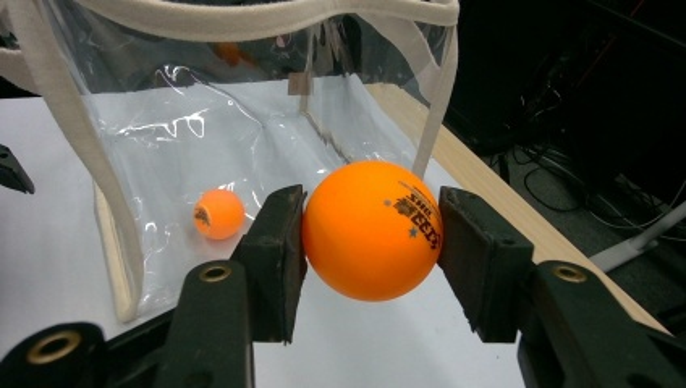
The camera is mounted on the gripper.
Looking at the image, the bag at x=222, y=94 is positioned relative to the orange ball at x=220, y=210 in this vertical direction: up.
depth from camera, the orange ball vs the bag at x=222, y=94: closer
the way the bag at x=222, y=94 has to move sideways to be horizontally centred in the shot: right.
For horizontal centring in the image, the orange ball has to move to the right.
